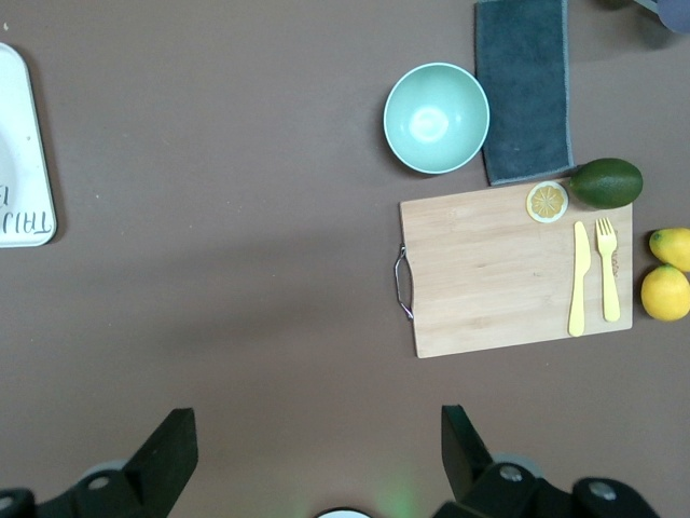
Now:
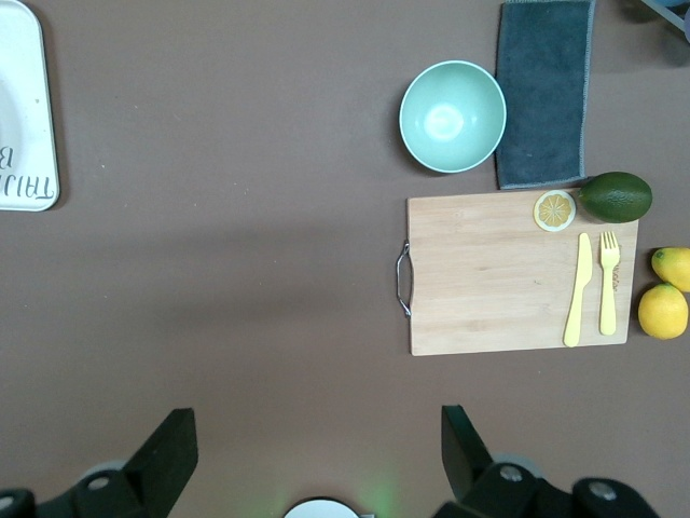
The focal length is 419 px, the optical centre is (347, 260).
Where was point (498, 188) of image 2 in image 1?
[489, 184]
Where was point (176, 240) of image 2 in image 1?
[174, 262]
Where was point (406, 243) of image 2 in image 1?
[403, 246]
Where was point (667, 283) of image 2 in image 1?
[667, 264]
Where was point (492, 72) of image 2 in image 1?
[471, 71]
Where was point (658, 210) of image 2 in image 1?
[650, 193]
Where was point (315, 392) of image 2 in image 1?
[324, 402]
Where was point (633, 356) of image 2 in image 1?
[640, 341]
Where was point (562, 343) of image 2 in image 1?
[567, 333]
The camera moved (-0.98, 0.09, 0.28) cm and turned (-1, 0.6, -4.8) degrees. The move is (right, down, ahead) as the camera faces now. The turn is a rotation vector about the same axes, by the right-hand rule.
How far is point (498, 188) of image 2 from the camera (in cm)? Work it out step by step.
Match in image 1: (489, 184)
Lens distortion: small
Without the rotation = (489, 184) rotated by (1, -0.6, 4.8) degrees = (491, 189)
Disparity in x = 491 - 498 = -7 px, too small to triangulate
Depth ≈ 58.7 cm
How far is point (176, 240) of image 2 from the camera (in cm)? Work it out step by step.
Match in image 1: (174, 262)
Lens distortion: small
Without the rotation = (174, 262) rotated by (1, -0.6, 4.8) degrees = (170, 240)
Disparity in x = 170 - 176 = -6 px, too small to triangulate
Depth ≈ 59.5 cm
